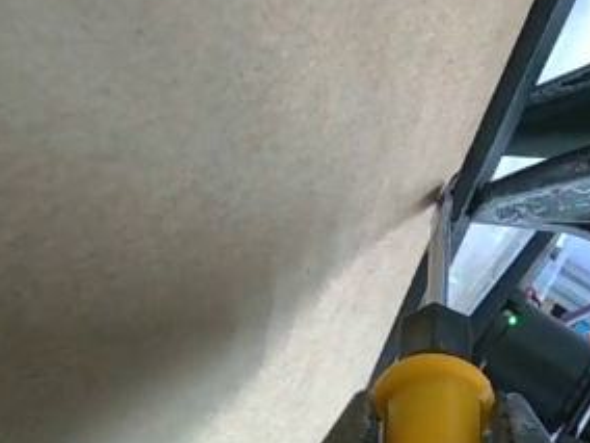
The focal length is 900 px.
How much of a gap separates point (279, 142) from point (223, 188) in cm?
1.1

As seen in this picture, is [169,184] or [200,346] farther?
[200,346]

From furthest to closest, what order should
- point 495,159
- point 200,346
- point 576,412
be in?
point 576,412 → point 495,159 → point 200,346

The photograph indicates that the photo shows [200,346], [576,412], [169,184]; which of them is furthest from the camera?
[576,412]

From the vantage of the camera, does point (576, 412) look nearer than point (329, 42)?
No

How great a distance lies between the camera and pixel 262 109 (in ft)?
0.332

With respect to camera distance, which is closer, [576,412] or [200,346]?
[200,346]

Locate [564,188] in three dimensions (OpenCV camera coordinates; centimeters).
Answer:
(6.0, -0.8, 19.7)

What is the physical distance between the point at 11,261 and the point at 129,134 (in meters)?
0.015

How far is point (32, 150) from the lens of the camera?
0.236 ft

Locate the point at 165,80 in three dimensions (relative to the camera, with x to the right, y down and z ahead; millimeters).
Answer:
(-11, -12, 82)

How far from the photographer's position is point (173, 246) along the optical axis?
0.102 meters

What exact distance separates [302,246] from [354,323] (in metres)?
0.064

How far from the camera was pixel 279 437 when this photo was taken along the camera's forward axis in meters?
0.196

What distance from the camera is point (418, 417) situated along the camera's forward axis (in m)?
0.125

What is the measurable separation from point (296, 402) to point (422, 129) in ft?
0.218

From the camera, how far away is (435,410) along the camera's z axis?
0.411 ft

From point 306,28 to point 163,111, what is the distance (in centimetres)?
2.3

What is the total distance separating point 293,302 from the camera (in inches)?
5.87

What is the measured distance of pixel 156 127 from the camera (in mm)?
85

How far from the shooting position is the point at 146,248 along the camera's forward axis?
96 millimetres

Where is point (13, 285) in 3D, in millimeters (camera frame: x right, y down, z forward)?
(-23, 6, 80)

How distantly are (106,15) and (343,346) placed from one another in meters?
0.140
